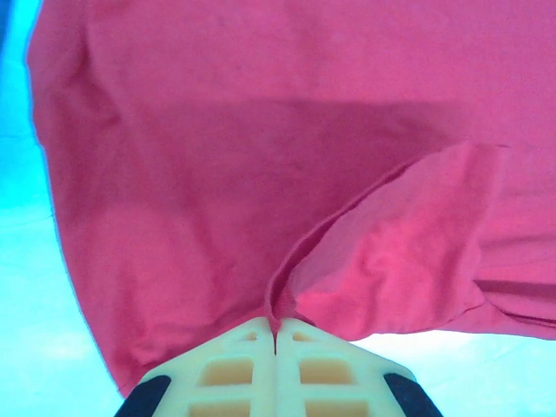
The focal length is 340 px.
farther one between the point at <101, 75> and the point at <182, 369>: The point at <101, 75>.
the point at <148, 251> camera distance: 20 cm.
estimated depth of the point at <260, 39>: 20 cm.
Euclidean distance the point at <350, 14> to the point at <148, 251>: 18 cm.
distance from camera to the point at <333, 321>: 19 cm.
camera depth of the point at <464, 394>: 21 cm.
dist the point at <260, 39> to the point at <333, 321>: 17 cm.
